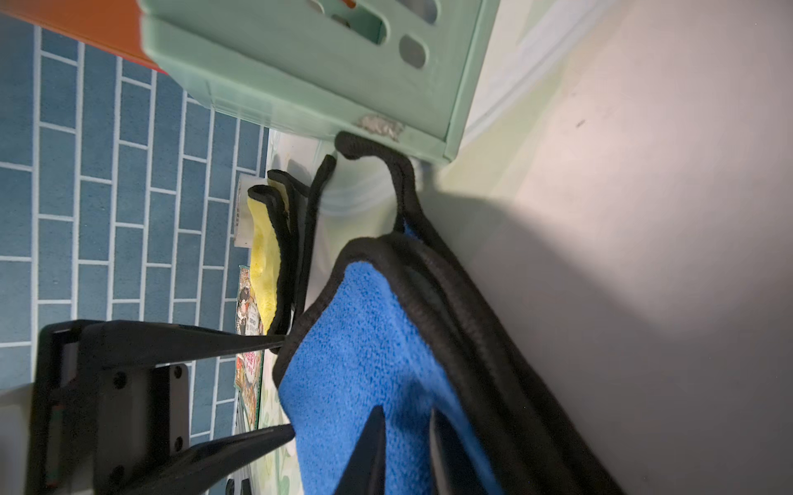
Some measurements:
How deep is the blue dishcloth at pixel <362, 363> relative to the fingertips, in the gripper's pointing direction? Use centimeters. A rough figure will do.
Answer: About 2 cm.
